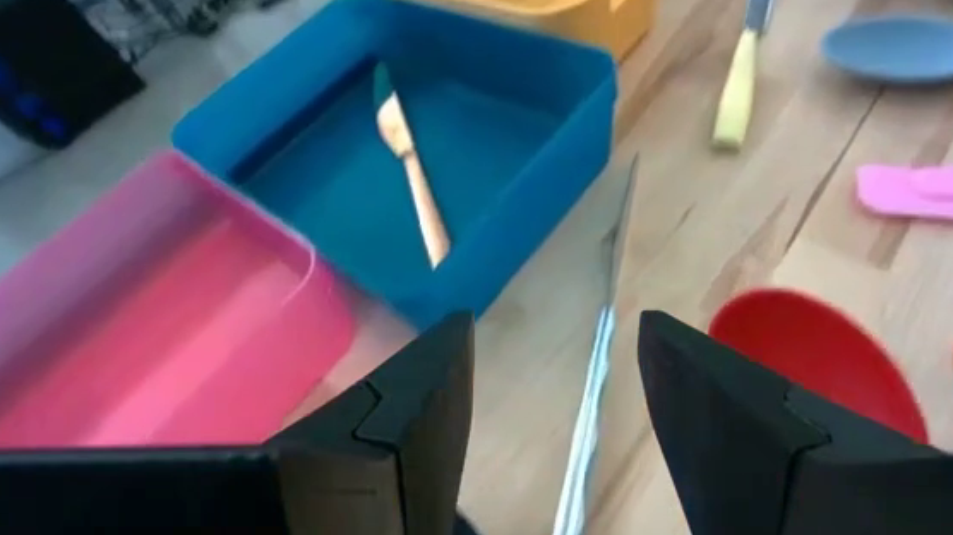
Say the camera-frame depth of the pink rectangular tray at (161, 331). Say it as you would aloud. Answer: thirty-six centimetres
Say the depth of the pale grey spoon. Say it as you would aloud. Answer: thirty-three centimetres
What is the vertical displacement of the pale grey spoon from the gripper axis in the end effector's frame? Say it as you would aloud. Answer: five centimetres up
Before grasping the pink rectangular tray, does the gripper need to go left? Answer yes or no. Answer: yes
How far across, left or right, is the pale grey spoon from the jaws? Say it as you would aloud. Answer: twenty-two centimetres to the right
